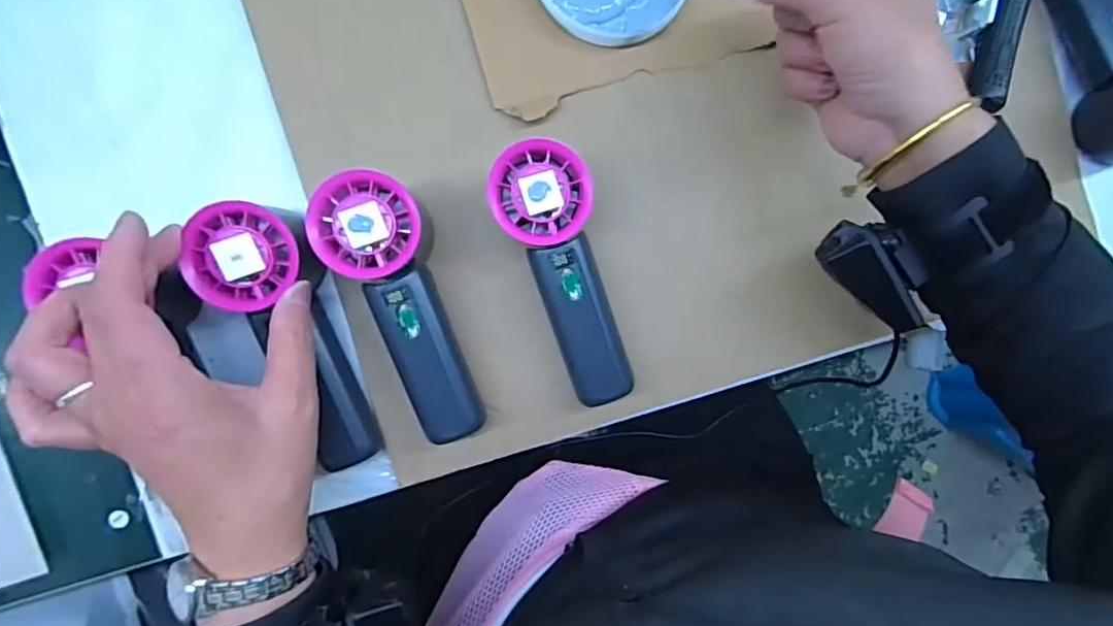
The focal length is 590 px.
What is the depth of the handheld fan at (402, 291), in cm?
34.6
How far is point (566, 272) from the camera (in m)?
0.33
